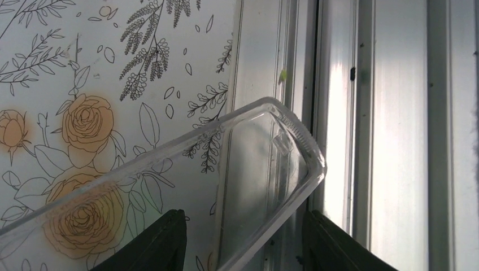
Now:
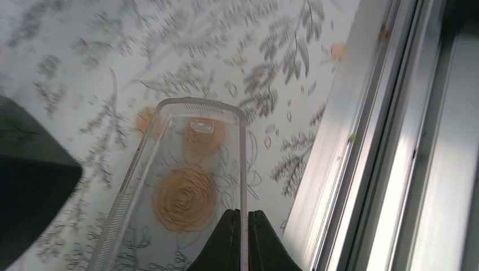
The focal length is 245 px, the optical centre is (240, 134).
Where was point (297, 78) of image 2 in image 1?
[188, 16]
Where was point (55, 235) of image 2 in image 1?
out of view
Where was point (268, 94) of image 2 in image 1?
[155, 46]
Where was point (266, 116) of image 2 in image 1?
[159, 78]
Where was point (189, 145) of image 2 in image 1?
[72, 144]
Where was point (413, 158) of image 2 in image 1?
[354, 79]
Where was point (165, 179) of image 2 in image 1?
[53, 197]
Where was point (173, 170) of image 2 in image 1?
[59, 183]
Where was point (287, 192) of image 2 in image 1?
[208, 168]
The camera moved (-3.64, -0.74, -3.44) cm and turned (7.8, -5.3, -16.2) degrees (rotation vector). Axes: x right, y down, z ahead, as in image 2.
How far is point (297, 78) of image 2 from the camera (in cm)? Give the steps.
In image 1: (188, 16)
Lens distortion: small
Corrected for the turn = (188, 16) rotated by (-7.8, 5.3, 16.2) degrees = (241, 49)
Disparity in x = 241 − 297 = -56 px
Pixels from centre = 241 − 240 = 1 px
Depth = (focal length × move right − pixels from centre × move ahead) / disparity = (245 × (-3.64) − 1 × (-3.44)) / (-56) = (-891.8 − (-3.44)) / (-56) = -888.36 / (-56) = 15.9 cm
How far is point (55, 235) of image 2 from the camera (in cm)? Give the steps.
In image 1: out of view, so can't triangulate
Depth ≈ 14.8 cm
